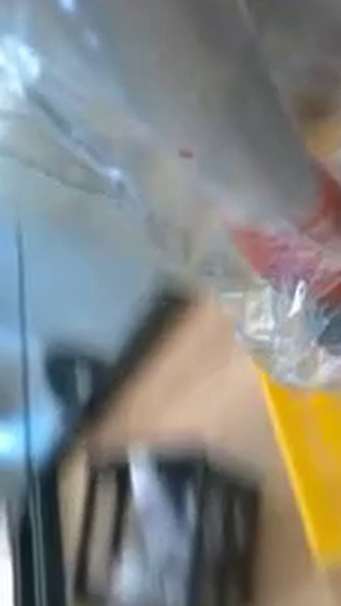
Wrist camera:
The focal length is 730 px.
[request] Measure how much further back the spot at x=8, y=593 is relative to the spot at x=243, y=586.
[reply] 312 millimeters
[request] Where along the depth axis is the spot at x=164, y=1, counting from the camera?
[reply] 64 millimeters
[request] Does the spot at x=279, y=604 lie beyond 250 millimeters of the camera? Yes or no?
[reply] Yes
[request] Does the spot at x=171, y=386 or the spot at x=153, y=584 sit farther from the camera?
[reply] The spot at x=171, y=386
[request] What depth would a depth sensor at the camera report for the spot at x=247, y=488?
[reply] 428 millimeters
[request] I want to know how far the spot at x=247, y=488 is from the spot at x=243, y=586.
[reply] 56 millimeters
